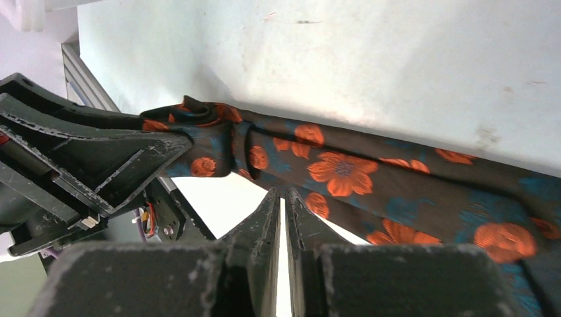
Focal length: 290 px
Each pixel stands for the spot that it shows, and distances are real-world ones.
The distance from the spot at (38,160) to the spot at (218,279) is 21.1 cm.
As the crow flies, the spot at (368,146) to the spot at (300,232) is 9.9 cm.
From the lens, the spot at (258,36) is about 20.9 cm away.
Measured from the camera, the closer of the spot at (218,279) and the spot at (300,232) is the spot at (218,279).
